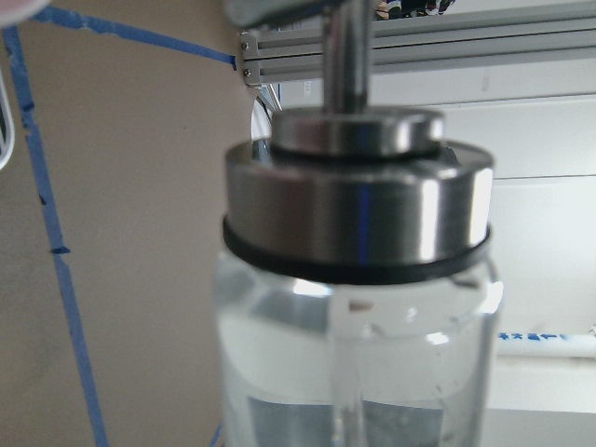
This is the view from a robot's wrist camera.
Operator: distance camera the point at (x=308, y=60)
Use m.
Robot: 0.542
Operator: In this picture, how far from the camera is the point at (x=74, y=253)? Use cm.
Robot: 25.2
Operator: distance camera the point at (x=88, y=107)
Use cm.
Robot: 26.7
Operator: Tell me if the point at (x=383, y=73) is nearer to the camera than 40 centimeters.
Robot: Nope.
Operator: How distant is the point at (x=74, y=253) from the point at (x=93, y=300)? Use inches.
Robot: 1.4
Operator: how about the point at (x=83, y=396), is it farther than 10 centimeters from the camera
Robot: Yep.
